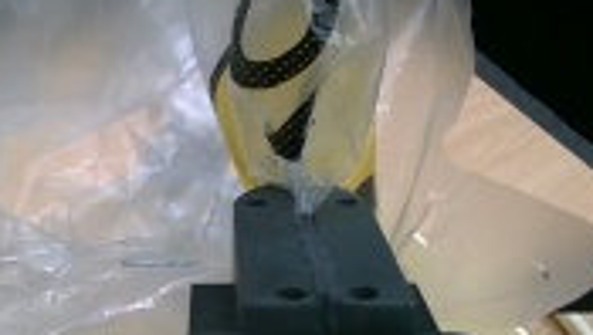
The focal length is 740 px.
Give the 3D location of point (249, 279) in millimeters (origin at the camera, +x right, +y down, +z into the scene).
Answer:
(-6, 13, 87)

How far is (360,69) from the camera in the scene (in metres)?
0.122

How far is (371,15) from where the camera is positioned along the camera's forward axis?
0.395 ft

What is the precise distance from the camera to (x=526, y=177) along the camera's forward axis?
0.568 metres

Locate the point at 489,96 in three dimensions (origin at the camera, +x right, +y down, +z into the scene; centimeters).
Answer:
(15.7, -5.8, 62.9)

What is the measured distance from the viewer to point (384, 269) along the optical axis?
9.1 cm

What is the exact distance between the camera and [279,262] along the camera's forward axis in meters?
0.092

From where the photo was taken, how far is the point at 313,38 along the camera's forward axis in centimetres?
11.9

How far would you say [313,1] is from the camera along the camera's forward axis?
0.385 ft

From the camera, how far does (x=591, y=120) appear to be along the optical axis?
40.18 inches

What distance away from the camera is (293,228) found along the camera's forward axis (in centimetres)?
10.5

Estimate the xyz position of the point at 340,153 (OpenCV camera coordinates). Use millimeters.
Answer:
(7, -2, 128)
